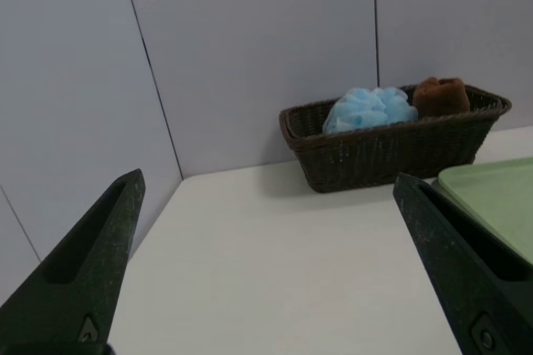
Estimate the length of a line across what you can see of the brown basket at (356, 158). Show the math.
Actual span: about 25.9 cm
Opposite edges: (293, 151), (494, 121)
Apparent span = sqrt((494 - 293)^2 + (151 - 121)^2) = 203 px
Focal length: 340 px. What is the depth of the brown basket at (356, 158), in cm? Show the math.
Depth = focal length * actual span / apparent span = 340 * 25.9 / 203 = 43.4 cm
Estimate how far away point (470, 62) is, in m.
0.567
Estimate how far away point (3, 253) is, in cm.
27.9
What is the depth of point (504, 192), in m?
0.416
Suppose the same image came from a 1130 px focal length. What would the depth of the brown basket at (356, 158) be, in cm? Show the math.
Depth = focal length * actual span / apparent span = 1130 * 25.9 / 203 = 144.2 cm
